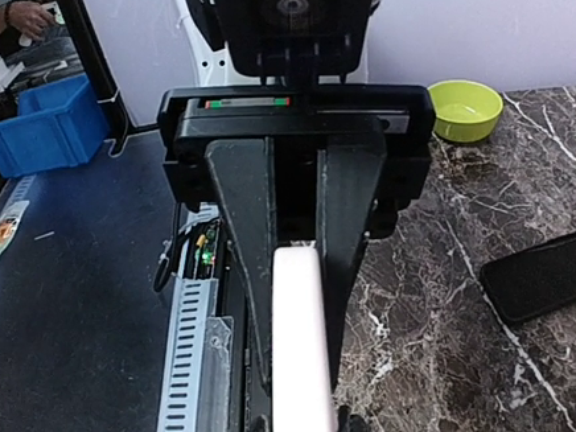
> Is the spot at (127, 293) more remote from the camera than the spot at (420, 122)? Reply YES or NO.
YES
> Which is more close to camera, the spot at (122, 114) or the spot at (28, 42)?
the spot at (122, 114)
> How far away from the viewer does the spot at (411, 267) sit? No need to be exact.
That's 46cm.
> the depth at the spot at (493, 142)? No need to be exact.
Its depth is about 58cm.
> What distance is the spot at (566, 144) from the camera at? No need to be exact.
About 55cm from the camera.
> How long would a straight line from the spot at (493, 142) to the spot at (566, 144) be? No need to be exact.
Roughly 11cm.
